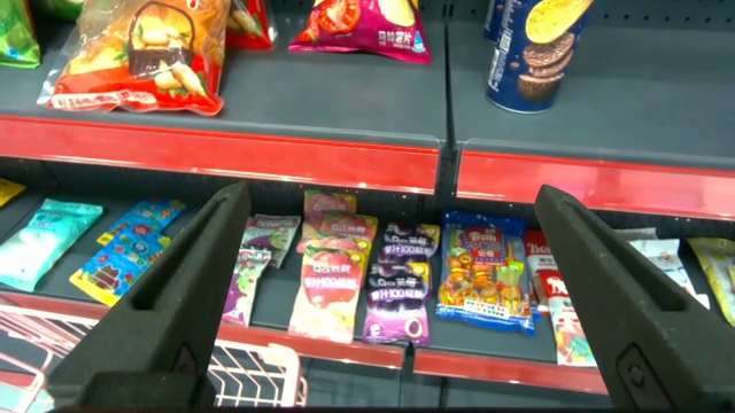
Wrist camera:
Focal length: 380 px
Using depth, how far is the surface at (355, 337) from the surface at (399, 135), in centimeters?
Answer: 41
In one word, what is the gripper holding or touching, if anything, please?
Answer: Nothing
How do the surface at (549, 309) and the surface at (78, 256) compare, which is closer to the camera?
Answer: surface at (549, 309)
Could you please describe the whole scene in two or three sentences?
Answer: The photo shows dark store shelves with red front edges, stocked with colourful packaged snacks and a dark blue can. Two dark gripper fingers reach in from the lower left and lower right. Part of a pale wire basket is visible at the bottom left.
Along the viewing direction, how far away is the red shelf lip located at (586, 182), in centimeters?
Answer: 32
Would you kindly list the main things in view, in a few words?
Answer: Snack bags, blue can, shelves, wire basket, gripper fingers
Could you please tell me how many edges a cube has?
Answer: Twelve edges
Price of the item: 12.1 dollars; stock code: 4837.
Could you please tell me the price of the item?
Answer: 12.1 dollars
